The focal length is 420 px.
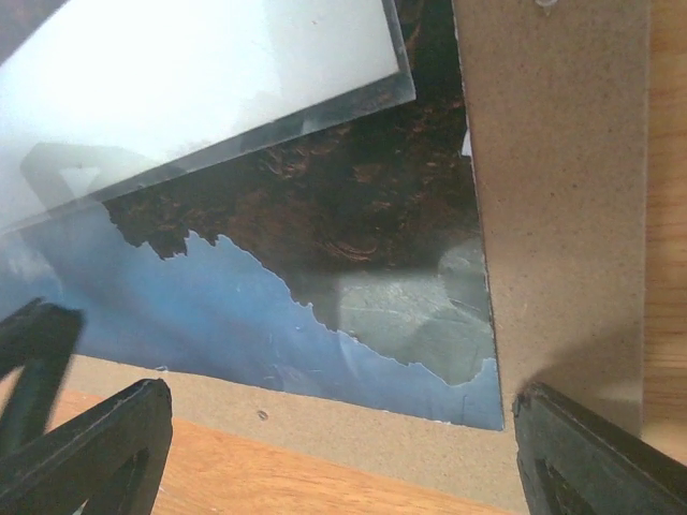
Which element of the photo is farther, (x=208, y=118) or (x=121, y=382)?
(x=121, y=382)

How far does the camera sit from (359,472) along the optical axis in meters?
0.145

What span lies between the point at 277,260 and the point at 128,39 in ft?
0.232

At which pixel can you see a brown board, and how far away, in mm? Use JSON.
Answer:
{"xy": [558, 161], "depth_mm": 78}

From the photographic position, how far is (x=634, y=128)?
0.071 meters

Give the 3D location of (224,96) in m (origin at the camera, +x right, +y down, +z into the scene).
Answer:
(-0.028, -0.039, 0.104)

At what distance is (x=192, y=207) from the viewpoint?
0.414ft

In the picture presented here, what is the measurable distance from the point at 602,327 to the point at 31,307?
5.60 inches

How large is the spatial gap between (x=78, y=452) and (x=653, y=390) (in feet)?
0.357

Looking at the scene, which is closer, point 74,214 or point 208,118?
point 208,118

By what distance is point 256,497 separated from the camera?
18.5 cm

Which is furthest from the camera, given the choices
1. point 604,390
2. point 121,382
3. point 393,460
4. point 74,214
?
point 121,382

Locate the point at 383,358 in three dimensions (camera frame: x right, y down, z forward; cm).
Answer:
(1.2, 2.9, 11.6)

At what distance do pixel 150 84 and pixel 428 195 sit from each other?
8.1cm

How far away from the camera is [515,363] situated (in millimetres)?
99

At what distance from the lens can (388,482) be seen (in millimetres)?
140

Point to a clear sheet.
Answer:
[216, 97]

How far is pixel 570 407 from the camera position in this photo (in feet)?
0.249

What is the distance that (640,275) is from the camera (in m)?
0.080
